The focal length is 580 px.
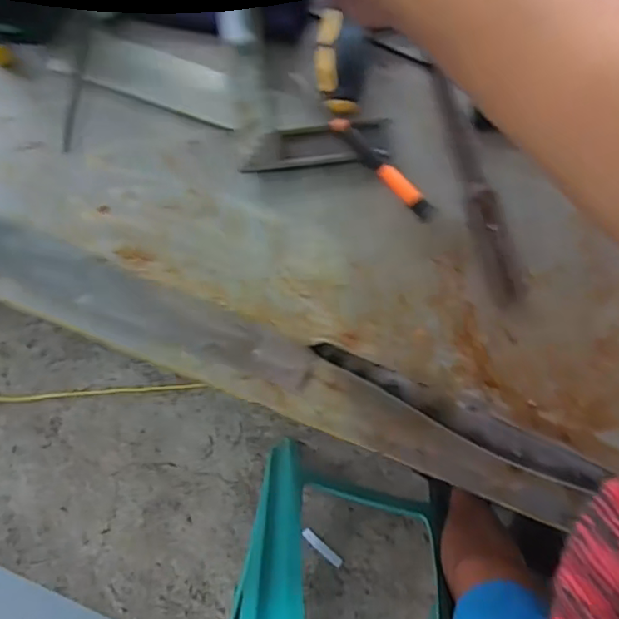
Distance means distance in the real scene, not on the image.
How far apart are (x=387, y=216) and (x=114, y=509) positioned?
1.086m

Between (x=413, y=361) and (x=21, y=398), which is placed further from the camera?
(x=21, y=398)

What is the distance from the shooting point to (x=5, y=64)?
449 mm

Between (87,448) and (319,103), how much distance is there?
41.77 inches

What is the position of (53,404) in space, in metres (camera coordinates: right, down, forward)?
(-0.551, 0.205, 1.247)

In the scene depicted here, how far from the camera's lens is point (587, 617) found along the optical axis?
0.313m

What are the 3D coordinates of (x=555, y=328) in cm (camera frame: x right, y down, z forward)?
(18.3, 1.4, 43.0)

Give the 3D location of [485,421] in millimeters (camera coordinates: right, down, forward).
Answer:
(131, 84, 433)

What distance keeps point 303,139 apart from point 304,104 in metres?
0.027

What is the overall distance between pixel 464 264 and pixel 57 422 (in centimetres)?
108.3

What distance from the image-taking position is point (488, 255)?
16.87 inches

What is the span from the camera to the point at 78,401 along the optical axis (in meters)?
1.250

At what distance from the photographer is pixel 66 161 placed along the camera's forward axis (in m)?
0.450

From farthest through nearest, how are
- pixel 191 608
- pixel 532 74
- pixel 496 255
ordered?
pixel 191 608
pixel 496 255
pixel 532 74

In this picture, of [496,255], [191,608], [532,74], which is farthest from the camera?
[191,608]

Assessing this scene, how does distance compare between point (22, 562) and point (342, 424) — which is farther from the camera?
point (22, 562)

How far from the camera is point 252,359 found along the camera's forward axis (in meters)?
0.445

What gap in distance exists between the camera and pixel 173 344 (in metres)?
0.445

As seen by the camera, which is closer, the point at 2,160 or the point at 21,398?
the point at 2,160

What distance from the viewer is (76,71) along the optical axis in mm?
449

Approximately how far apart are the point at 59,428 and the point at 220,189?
0.994m

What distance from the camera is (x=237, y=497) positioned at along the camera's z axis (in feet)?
3.996

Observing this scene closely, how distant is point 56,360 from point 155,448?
294 mm
